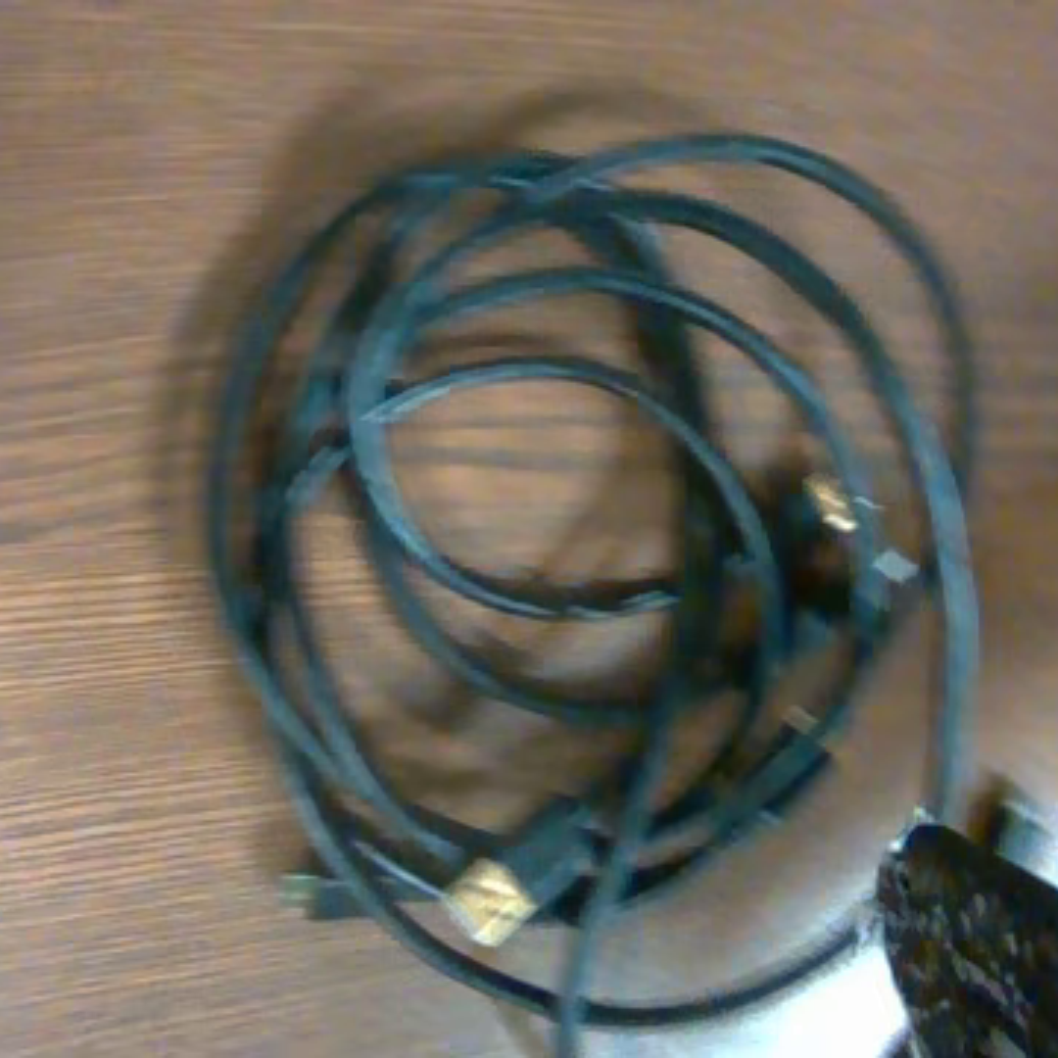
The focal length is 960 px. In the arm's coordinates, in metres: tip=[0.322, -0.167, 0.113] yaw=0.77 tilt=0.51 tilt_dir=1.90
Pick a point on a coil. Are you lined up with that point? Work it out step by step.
Coil: pixel (257, 589)
Where the gripper would land: (319, 678)
Error right in the image ≈ -0.014 m
Error up in the image ≈ 0.020 m
Image right, in the arm's axes = (cos(yaw), sin(yaw)) = (cos(0.77), sin(0.77)) = (0.718, 0.696)
Image up, in the arm's axes = (-sin(yaw), cos(yaw)) = (-0.696, 0.718)
Move = error right · image right + error up · image up = -0.014 · (0.718, 0.696) + 0.020 · (-0.696, 0.718) = (-0.024, 0.005) m
Target = tip + move = (0.322, -0.167) + (-0.024, 0.005) = (0.298, -0.162) m
Length of the move = √((-0.024)² + 0.005²) = 0.025 m
Lined up (within 0.02 m)? 0.025 ≥ 0.02, so no
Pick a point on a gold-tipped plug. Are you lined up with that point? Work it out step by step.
Gold-tipped plug: pixel (495, 900)
Where the gripper would land: (319, 678)
Error right in the image ≈ 0.038 m
Error up in the image ≈ -0.049 m
Image right, in the arm's axes = (cos(yaw), sin(yaw)) = (cos(0.77), sin(0.77)) = (0.718, 0.696)
Image up, in the arm's axes = (-sin(yaw), cos(yaw)) = (-0.696, 0.718)
Move = error right · image right + error up · image up = 0.038 · (0.718, 0.696) + (-0.049) · (-0.696, 0.718) = (0.061, -0.009) m
Target = tip + move = (0.322, -0.167) + (0.061, -0.009) = (0.383, -0.176) m
Length of the move = √(0.061² + (-0.009)²) = 0.062 m
Lined up (within 0.02 m)? 0.062 ≥ 0.02, so no
